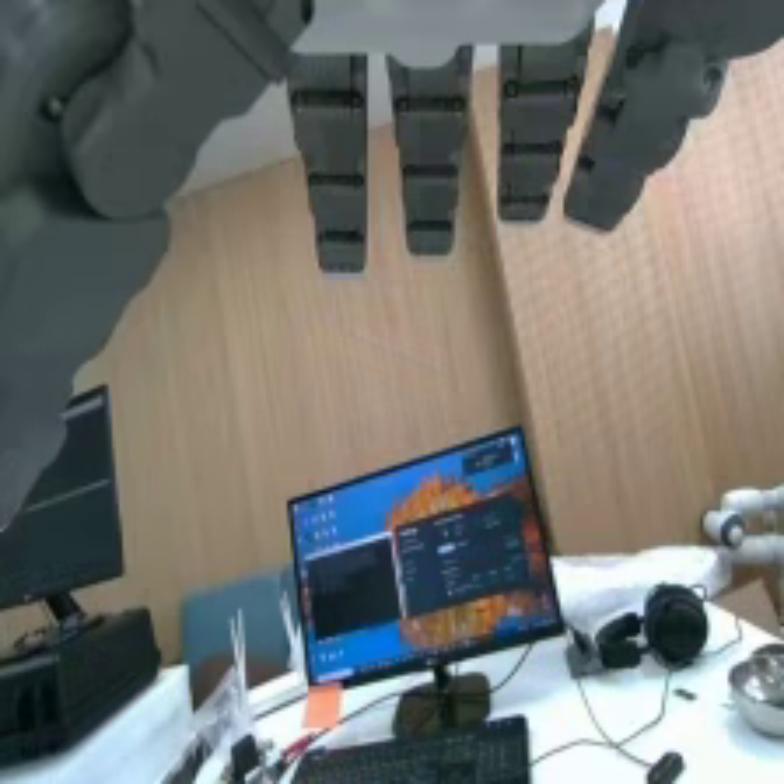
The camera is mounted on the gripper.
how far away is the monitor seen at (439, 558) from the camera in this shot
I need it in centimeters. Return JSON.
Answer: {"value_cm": 101.5}
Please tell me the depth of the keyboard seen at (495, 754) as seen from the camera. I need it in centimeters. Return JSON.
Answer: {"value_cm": 79.4}
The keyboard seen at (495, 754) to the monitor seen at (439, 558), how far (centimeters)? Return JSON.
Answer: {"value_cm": 30.1}
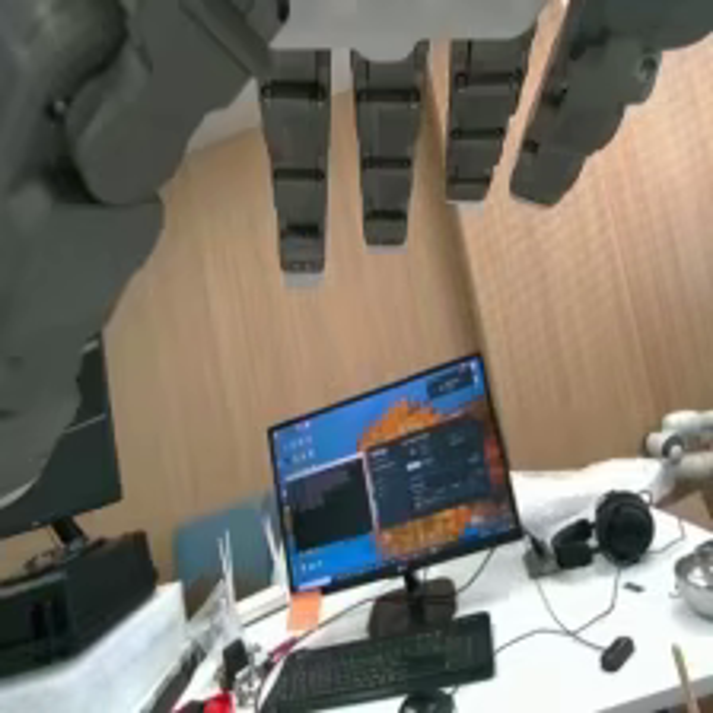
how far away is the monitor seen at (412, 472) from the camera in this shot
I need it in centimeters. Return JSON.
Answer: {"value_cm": 101.2}
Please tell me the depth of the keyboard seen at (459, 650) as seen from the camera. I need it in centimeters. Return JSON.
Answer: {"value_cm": 78.8}
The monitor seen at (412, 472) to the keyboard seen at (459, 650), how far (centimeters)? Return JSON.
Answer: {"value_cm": 30.6}
